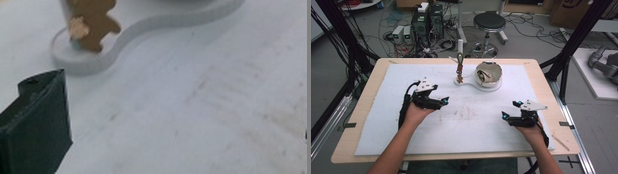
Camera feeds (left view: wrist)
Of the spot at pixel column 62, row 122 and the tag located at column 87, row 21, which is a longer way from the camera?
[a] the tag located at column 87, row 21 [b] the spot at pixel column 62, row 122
a
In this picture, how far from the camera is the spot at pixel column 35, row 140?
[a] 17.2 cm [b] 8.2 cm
b
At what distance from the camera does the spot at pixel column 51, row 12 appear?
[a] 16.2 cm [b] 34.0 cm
b
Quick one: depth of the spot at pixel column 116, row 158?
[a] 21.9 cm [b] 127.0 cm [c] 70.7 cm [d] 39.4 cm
a
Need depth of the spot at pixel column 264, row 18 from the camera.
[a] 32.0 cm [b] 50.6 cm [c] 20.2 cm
a
